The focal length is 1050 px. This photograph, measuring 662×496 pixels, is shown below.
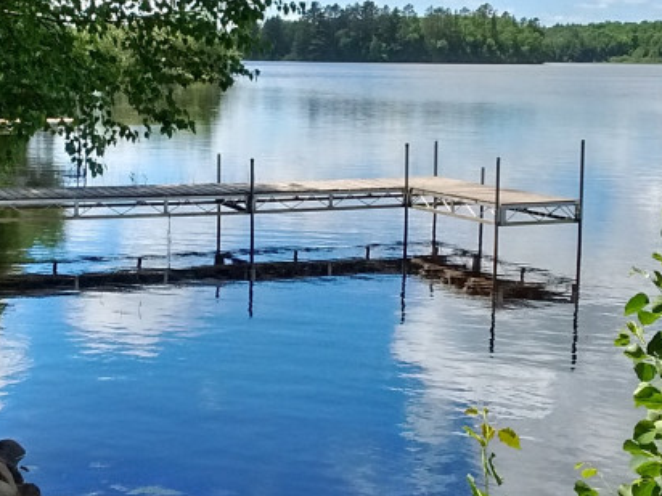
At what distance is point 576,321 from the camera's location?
2363 cm

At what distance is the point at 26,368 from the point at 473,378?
7.92 metres

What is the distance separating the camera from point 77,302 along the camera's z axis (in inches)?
941

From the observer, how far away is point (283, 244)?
31.6m

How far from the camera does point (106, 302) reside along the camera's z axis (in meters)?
24.1

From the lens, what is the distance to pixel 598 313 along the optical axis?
2433 cm

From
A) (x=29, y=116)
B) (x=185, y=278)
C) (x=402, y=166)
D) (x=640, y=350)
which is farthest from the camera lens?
(x=402, y=166)

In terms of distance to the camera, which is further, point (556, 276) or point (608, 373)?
point (556, 276)

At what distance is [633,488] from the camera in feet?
10.3

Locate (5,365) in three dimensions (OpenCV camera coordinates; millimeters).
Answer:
(-5811, 2094, 18625)

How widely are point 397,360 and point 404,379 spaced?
51.9 inches

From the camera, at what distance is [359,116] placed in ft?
259

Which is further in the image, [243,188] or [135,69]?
[243,188]

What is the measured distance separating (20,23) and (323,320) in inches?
624

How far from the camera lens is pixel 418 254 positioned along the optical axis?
103 feet

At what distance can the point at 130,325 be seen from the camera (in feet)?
73.1

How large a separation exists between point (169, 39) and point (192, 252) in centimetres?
2169

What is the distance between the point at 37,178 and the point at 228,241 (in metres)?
12.6

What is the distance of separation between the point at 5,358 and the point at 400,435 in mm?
7770

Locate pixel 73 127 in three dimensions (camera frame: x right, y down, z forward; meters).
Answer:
(-2.15, -1.00, 8.62)

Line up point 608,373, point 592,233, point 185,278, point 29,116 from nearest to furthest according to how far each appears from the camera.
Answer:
point 29,116 → point 608,373 → point 185,278 → point 592,233

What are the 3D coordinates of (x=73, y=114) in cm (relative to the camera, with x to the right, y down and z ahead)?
(-203, -105, 814)

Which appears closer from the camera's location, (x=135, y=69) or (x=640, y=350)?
(x=640, y=350)
